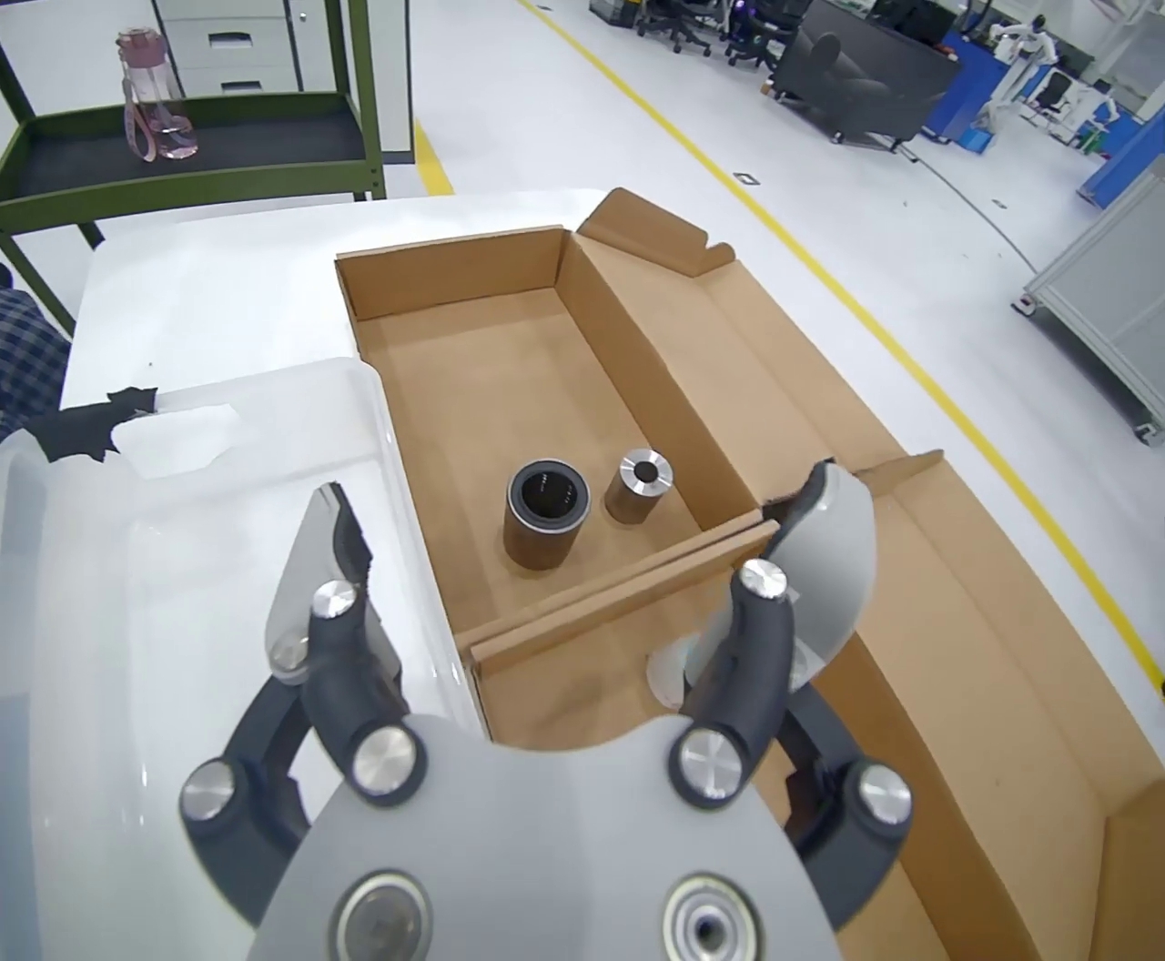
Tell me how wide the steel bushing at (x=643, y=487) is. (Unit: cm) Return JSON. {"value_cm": 3.7}
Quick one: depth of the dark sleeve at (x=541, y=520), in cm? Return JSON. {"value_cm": 25.7}
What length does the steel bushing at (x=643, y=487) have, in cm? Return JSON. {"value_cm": 6.1}
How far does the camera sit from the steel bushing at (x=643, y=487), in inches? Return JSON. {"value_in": 12.0}
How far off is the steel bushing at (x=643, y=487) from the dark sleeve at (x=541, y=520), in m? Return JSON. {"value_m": 0.084}
